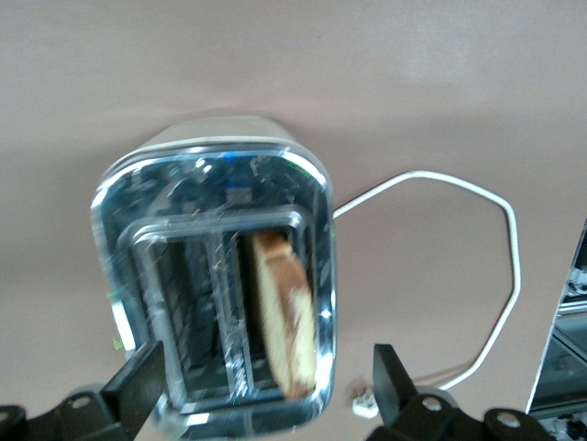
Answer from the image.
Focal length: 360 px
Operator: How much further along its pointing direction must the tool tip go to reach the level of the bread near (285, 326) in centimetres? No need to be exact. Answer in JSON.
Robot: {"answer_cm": 4}
